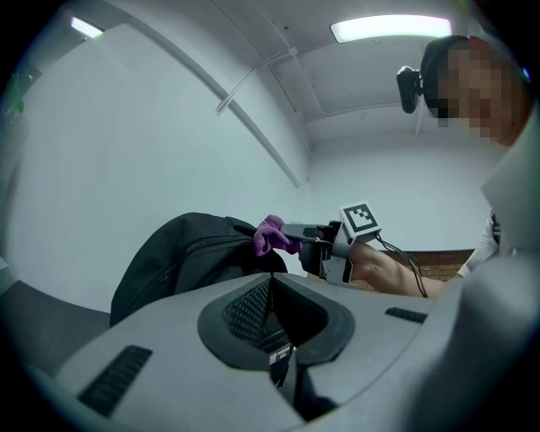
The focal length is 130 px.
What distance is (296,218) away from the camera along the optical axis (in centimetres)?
157.4

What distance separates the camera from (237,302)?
0.06m

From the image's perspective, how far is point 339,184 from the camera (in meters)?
1.53

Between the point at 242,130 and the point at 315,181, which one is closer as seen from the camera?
the point at 242,130

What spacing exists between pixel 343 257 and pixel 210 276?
206mm

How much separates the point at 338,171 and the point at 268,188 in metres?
1.11

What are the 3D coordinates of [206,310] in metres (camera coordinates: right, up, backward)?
(-0.033, -0.051, -0.052)

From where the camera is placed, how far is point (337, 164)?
5.360 feet

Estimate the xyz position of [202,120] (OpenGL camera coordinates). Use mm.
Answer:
(-399, 550, -617)

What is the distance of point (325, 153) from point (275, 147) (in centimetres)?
111.2

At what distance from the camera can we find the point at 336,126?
1.60 meters

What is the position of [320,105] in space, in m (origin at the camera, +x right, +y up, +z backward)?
(0.715, 1.502, -1.412)

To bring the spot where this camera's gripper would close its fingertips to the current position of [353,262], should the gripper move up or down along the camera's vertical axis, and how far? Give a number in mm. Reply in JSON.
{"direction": "down", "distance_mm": 40}

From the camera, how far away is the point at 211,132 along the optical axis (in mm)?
674

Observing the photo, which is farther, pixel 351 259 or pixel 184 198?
pixel 184 198

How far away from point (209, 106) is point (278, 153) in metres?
0.73

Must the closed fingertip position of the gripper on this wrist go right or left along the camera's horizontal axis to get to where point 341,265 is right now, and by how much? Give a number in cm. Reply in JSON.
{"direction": "right", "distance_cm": 11.6}

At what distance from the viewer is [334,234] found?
22.0cm

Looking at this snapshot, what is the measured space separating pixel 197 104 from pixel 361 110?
1.96 metres

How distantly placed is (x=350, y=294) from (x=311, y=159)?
7.144 ft

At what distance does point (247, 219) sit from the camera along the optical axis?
0.94m

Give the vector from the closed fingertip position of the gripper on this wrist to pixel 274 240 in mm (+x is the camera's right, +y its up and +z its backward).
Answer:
(3, -6, -142)

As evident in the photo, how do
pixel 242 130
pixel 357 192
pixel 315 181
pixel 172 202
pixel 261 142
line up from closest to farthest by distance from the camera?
pixel 172 202 < pixel 242 130 < pixel 261 142 < pixel 357 192 < pixel 315 181

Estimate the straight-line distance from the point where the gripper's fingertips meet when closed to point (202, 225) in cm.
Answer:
10.7

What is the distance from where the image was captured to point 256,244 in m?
0.19

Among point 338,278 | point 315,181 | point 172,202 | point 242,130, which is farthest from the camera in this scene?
point 315,181

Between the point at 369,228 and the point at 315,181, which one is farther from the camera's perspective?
the point at 315,181
